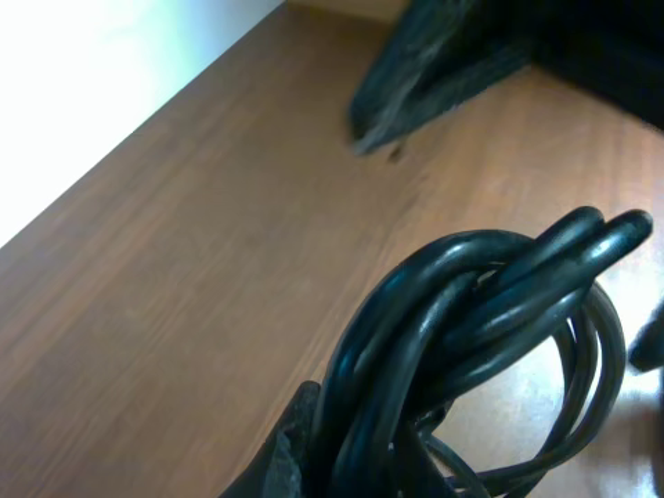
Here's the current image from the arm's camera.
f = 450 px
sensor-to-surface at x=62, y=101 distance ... 554 mm
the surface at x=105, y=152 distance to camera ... 639 mm
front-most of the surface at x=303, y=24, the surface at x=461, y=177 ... The surface at x=461, y=177
